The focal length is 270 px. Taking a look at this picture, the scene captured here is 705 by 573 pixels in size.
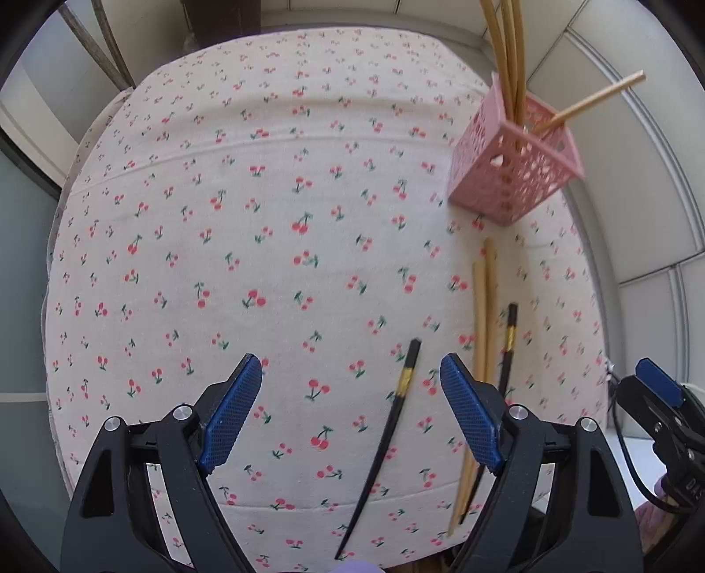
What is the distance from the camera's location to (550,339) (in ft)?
0.664

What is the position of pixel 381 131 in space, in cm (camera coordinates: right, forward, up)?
(2.8, 22.8, 14.9)

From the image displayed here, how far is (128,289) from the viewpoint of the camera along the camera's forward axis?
6.61 inches

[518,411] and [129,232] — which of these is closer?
[518,411]

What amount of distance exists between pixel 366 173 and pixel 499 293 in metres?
0.151

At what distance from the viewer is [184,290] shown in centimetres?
17.5

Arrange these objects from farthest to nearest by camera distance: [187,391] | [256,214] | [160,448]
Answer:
[256,214] → [187,391] → [160,448]

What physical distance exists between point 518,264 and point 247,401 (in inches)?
9.28

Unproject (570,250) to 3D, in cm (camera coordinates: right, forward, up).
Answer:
(24.3, 22.9, 4.2)

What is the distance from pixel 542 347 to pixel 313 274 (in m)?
0.210

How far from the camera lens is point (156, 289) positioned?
172 millimetres

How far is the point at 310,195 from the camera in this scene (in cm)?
20.3

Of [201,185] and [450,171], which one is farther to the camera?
[450,171]

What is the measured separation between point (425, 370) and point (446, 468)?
8.6 cm

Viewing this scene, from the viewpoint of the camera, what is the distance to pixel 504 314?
202 mm

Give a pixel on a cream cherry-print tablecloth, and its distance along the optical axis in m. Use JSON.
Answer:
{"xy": [265, 199], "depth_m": 0.198}

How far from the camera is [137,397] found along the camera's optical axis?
150 mm

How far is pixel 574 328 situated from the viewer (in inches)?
8.20
